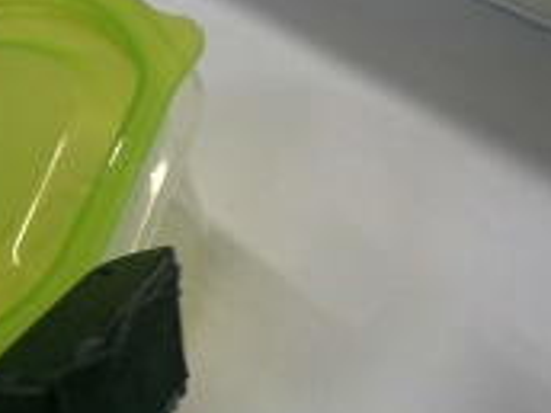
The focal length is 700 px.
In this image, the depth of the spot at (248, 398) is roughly 161 millimeters.
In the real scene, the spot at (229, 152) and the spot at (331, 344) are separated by 69 millimeters, point to point.
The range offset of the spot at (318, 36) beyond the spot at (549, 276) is 66 millimeters.
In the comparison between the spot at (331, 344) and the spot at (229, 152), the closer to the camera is the spot at (331, 344).
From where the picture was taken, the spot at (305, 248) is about 177 millimeters away.
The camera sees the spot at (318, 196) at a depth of 185 millimeters.
